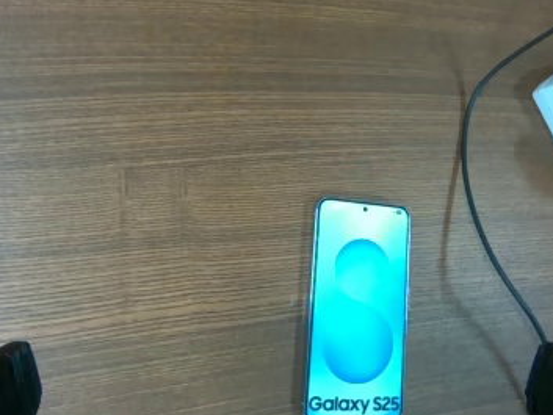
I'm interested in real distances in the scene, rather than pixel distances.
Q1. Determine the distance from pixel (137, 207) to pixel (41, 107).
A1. 8.3 cm

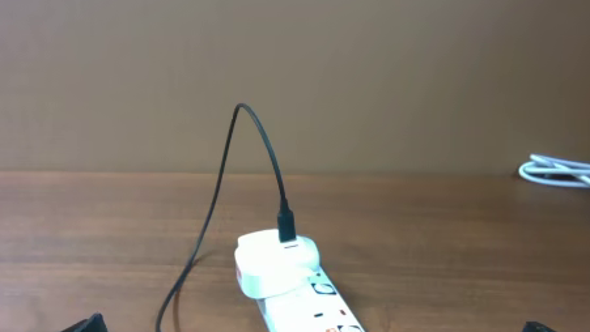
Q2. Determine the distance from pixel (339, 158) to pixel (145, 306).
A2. 35.7 cm

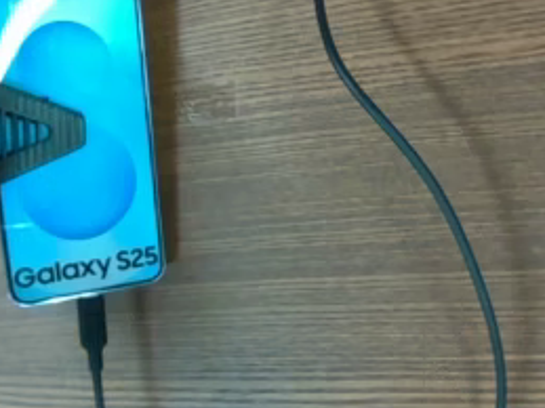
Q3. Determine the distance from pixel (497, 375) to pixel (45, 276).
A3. 19.5 cm

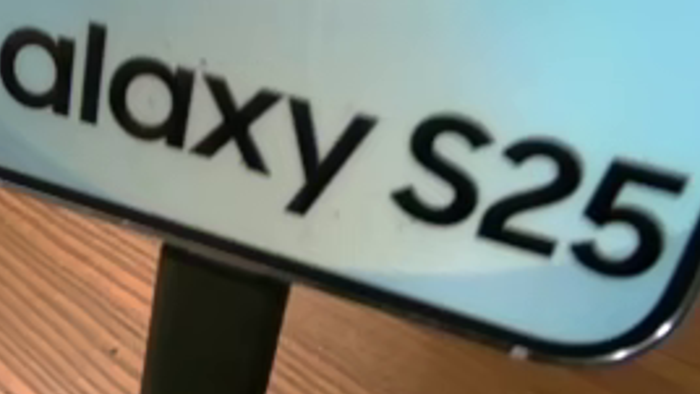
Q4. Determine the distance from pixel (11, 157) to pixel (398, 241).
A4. 3.6 cm

